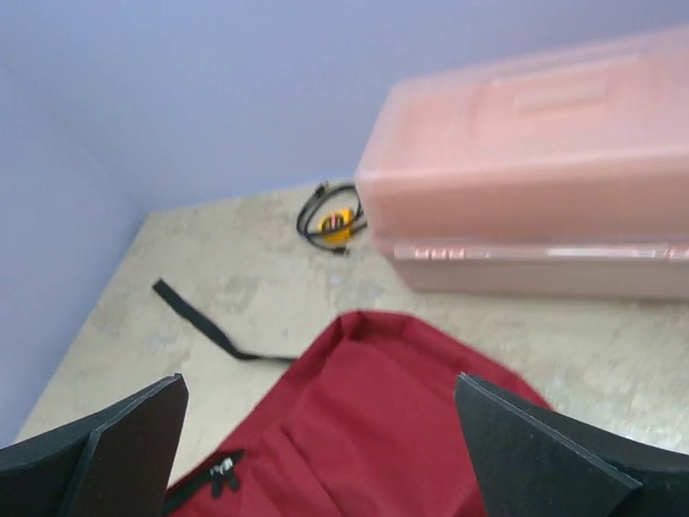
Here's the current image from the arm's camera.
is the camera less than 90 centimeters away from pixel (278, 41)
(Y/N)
Y
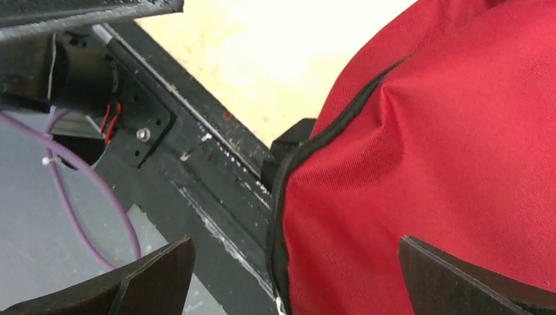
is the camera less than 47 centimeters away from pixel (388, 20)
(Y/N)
Y
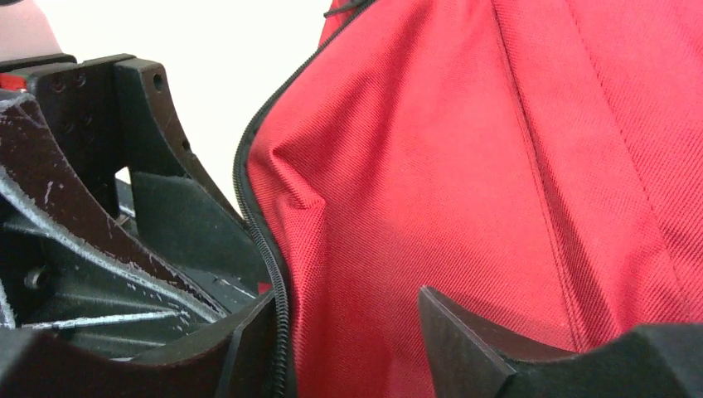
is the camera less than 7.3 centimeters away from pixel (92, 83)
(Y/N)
N
